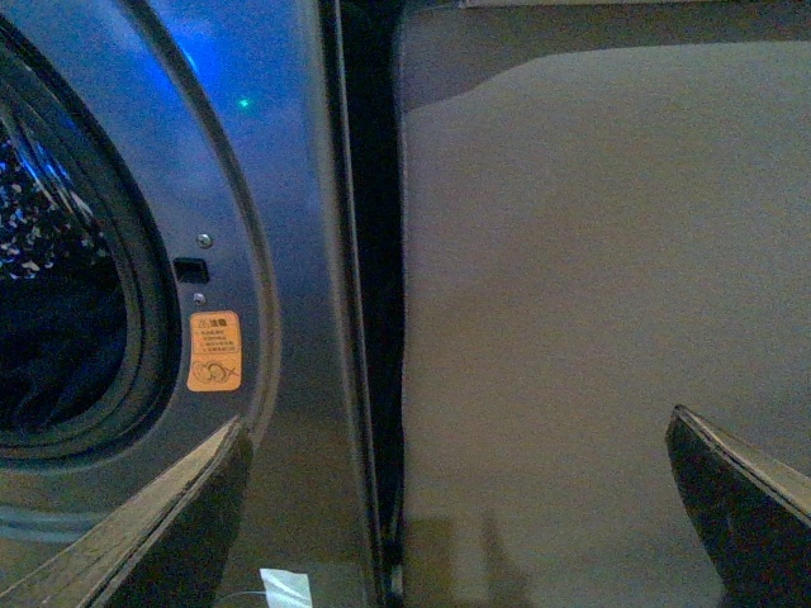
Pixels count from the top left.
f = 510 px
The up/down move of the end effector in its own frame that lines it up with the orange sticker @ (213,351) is 3.7 in down.
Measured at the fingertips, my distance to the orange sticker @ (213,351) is 8.6 in.
